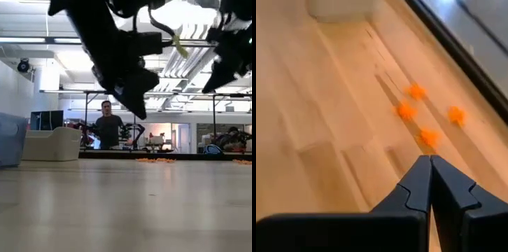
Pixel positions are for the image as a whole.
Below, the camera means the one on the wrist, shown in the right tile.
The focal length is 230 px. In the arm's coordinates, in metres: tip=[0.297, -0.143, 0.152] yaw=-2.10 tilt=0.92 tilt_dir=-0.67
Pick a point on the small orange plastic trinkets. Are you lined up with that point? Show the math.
Small orange plastic trinkets: at (406, 110)
Where the gripper would land if lowered straight down: (393, 221)
Gap right in the image ~ 0.012 m
Gap up in the image ~ 0.145 m
Image right, in the arm's axes = (cos(yaw), sin(yaw)) = (cos(-2.10), sin(-2.10)) = (-0.505, -0.863)
Image up, in the arm's axes = (-sin(yaw), cos(yaw)) = (0.863, -0.505)
Move = gap right * image right + gap up * image up = 0.012 * (-0.505, -0.863) + 0.145 * (0.863, -0.505) = (0.119, -0.084) m
Goal = tip + move = (0.297, -0.143) + (0.119, -0.084) = (0.416, -0.227) m
Length of the move = sqrt(0.119**2 + (-0.084)**2) = 0.146 m
Lined up (within 0.02 m)? 0.146 >= 0.02, so no
